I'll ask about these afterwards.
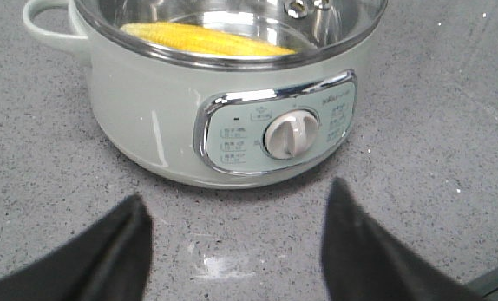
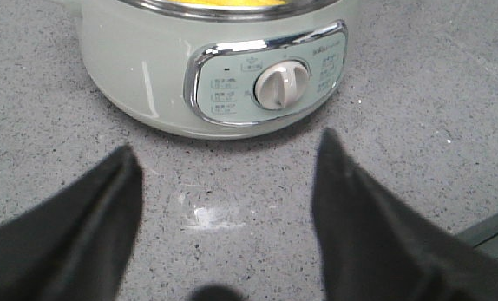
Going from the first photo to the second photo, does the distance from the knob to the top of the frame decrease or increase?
Decrease
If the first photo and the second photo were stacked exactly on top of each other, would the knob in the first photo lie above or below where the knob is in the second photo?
Below
